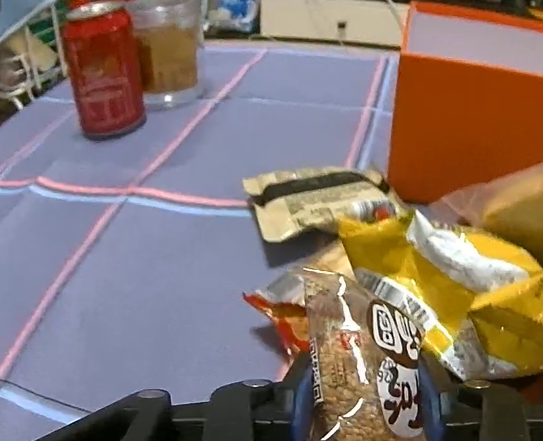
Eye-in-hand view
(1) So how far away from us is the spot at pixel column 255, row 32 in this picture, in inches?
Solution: 64.8
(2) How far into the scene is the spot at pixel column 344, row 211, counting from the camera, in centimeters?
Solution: 28.0
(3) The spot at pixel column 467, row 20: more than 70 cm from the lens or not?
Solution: no
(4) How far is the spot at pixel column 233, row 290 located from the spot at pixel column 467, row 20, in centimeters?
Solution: 31.1
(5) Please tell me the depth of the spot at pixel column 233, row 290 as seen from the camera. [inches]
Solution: 10.3
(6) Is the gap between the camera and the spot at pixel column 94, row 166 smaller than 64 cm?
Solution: yes
